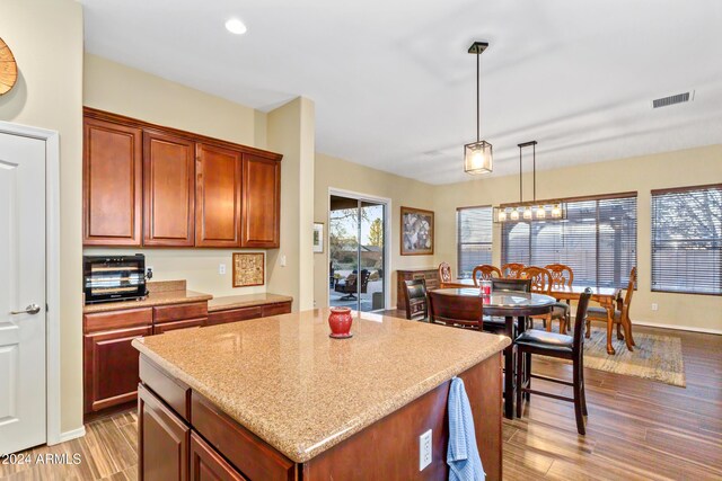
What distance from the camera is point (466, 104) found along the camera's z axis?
387 centimetres

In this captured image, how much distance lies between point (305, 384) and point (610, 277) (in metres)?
6.77

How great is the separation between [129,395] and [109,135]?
208 cm

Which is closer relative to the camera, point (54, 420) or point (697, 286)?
point (54, 420)

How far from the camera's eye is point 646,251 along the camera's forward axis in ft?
18.9

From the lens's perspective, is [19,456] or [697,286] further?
[697,286]

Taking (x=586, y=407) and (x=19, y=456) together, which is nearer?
(x=19, y=456)

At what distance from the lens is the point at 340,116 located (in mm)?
4258

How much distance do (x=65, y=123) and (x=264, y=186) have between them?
5.76 feet

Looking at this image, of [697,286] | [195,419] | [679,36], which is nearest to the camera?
[195,419]

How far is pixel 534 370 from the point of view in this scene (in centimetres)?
377

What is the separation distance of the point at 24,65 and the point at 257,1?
5.05 ft

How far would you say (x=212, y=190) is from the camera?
3.47 meters

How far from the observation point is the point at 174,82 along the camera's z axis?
344 cm

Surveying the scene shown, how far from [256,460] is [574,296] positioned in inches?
179

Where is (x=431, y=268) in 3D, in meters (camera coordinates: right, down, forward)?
(1.58, 0.63, 7.88)

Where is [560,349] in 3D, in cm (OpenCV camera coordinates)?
(149, 82, 263)

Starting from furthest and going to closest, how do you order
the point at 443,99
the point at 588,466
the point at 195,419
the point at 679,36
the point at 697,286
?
the point at 697,286 → the point at 443,99 → the point at 679,36 → the point at 588,466 → the point at 195,419

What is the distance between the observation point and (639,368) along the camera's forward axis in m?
3.77

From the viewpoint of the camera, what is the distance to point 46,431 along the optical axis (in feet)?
7.68

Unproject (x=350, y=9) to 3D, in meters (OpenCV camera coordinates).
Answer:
(-0.07, -1.57, 2.38)

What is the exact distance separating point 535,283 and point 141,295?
4993mm

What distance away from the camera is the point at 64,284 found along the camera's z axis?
2.39 metres
